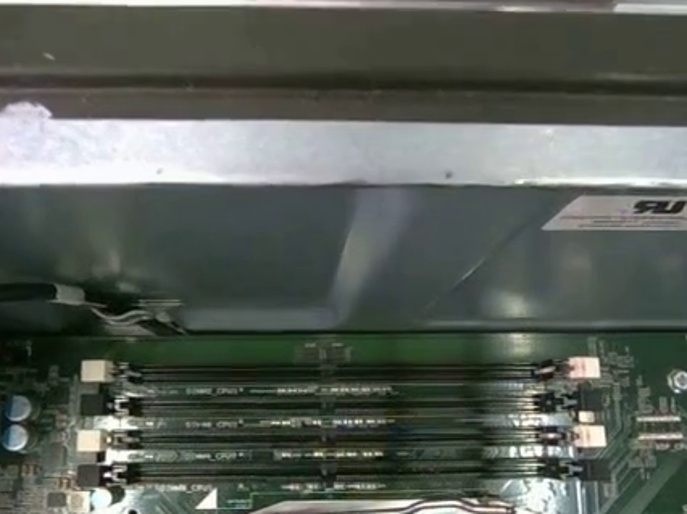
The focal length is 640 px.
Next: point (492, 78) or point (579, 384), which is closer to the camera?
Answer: Point (492, 78)
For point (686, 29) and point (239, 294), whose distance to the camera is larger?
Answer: Point (239, 294)
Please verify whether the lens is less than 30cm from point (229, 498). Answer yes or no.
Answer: Yes
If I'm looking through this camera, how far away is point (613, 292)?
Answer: 16.2cm
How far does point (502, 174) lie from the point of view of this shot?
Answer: 6.6cm
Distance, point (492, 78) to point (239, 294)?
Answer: 10.7cm
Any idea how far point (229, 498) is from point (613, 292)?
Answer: 12.7cm
